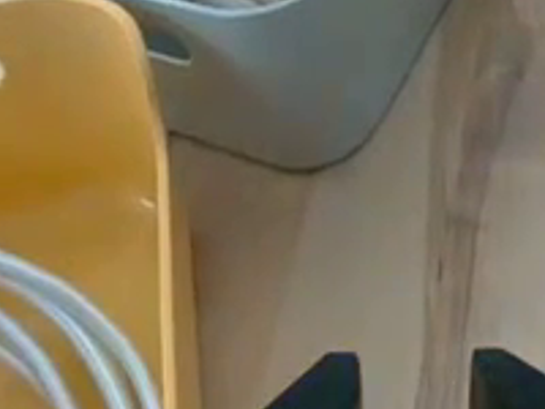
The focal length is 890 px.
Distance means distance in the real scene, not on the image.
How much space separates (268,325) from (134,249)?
0.051 m

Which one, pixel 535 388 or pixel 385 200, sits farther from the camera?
pixel 385 200

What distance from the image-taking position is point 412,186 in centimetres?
27.4

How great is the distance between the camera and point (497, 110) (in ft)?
0.922

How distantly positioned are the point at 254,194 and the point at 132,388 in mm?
81

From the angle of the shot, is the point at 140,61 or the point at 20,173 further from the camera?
the point at 20,173

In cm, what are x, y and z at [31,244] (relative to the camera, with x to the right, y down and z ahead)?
(-7.8, 1.3, 29.2)

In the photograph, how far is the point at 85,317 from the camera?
0.238 metres

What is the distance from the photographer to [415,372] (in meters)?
0.242

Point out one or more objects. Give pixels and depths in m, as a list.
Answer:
- orange bin (64, 140): 0.282 m

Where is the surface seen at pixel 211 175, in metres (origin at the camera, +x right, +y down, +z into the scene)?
(-0.020, -0.009, 0.294)

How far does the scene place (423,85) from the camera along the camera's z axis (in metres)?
0.294

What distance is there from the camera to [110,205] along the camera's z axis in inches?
11.49

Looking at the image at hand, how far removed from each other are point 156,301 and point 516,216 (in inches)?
4.36

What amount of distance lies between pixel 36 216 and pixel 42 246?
0.47 inches

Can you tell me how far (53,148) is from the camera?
28.4 cm

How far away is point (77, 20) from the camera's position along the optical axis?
0.243 metres
